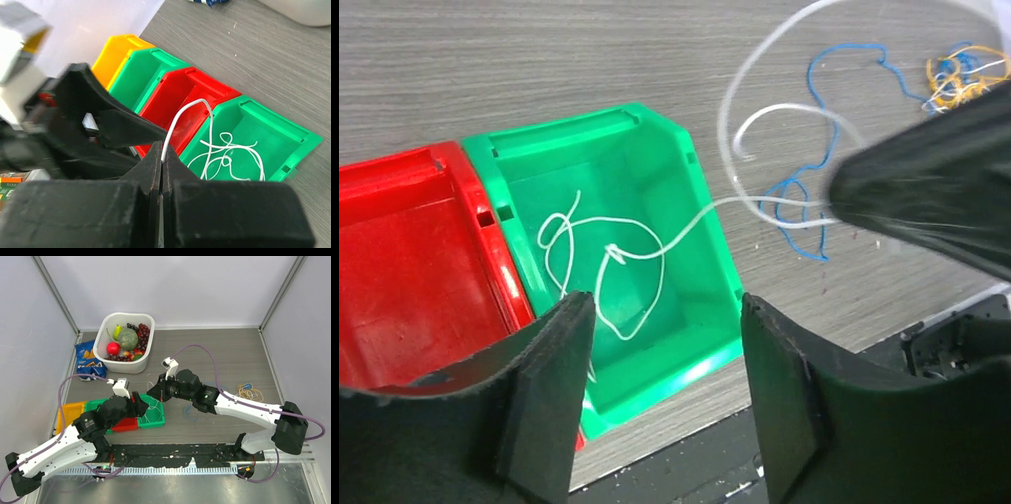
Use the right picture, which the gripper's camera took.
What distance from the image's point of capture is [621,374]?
10.20 inches

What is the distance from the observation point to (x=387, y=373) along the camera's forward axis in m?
0.233

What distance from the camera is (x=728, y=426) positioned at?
33.3 cm

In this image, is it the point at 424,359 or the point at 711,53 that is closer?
the point at 424,359

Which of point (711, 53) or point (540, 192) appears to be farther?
point (711, 53)

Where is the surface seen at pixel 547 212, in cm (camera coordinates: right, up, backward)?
(-8.8, 2.8, -28.1)

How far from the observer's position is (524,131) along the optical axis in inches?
9.80

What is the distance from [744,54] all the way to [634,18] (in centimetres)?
10.7

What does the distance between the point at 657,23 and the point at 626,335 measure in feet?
0.825

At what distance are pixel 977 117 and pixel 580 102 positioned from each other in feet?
0.865

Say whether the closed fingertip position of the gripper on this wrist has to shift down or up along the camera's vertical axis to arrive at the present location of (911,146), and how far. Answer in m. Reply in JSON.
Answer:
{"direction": "up", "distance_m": 0.043}

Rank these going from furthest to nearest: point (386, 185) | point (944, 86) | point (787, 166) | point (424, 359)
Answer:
1. point (944, 86)
2. point (787, 166)
3. point (424, 359)
4. point (386, 185)

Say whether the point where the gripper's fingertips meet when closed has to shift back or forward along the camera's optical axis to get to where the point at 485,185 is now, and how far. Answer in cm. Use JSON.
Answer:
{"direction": "forward", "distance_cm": 4.8}

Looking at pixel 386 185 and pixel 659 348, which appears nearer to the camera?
pixel 386 185

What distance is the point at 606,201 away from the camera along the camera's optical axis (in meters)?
0.300

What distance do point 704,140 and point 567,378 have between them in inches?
10.75

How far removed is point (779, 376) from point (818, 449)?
0.025 metres

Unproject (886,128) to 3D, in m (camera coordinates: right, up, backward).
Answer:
(0.234, 0.140, -0.455)

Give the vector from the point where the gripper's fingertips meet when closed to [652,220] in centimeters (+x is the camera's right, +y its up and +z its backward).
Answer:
(-1.4, 4.4, -15.8)

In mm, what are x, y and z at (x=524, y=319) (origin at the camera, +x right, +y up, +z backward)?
(-73, -31, -197)

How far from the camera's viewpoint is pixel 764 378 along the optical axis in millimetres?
112

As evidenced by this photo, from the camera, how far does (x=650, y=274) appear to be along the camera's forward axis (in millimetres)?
308

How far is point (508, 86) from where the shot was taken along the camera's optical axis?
280 millimetres

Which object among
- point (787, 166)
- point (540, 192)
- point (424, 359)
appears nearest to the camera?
point (424, 359)

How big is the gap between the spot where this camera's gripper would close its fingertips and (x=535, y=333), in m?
0.057

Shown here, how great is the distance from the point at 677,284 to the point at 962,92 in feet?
1.592

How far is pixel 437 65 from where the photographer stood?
0.857 ft
